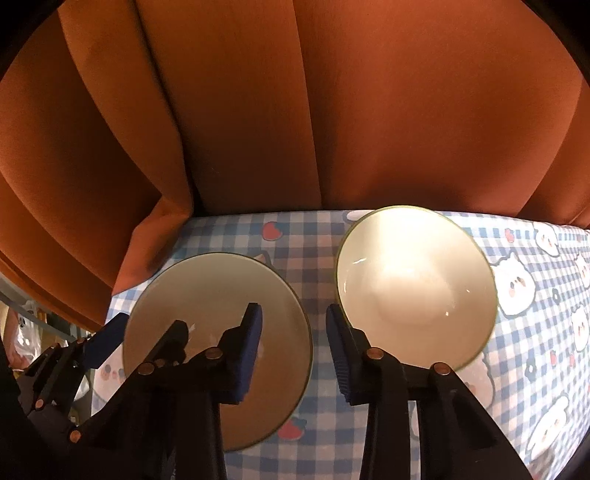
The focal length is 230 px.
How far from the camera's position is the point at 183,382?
0.209 ft

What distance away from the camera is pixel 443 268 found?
0.520 ft

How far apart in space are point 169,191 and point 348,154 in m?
0.161

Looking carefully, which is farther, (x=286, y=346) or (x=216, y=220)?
(x=216, y=220)

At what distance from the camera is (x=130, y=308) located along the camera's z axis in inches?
7.95

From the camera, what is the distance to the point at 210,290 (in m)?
0.149

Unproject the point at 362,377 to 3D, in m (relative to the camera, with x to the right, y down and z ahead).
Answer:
(0.025, 0.044, 0.070)

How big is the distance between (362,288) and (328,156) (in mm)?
120

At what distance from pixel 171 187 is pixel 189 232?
0.095 meters

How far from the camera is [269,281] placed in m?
0.136

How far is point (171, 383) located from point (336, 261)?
11.1 centimetres

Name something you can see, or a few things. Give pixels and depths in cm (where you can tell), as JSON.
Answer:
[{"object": "cream bowl", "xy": [413, 281], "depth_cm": 17.1}, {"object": "tablecloth", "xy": [535, 332]}]

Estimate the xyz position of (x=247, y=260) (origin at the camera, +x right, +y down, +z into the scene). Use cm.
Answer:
(-2.9, 0.5, 14.1)

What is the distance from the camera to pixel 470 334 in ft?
0.372

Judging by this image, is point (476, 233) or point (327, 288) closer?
point (327, 288)

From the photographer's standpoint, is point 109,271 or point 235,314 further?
point 109,271

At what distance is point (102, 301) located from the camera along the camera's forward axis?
1.011ft

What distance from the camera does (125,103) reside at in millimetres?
93
